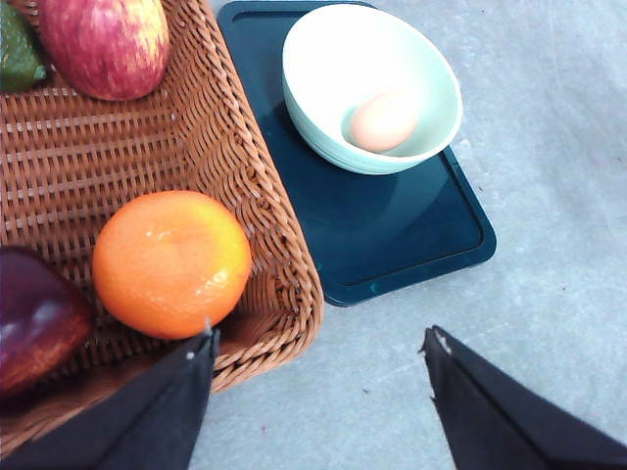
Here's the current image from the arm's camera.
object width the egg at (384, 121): 5.4 centimeters
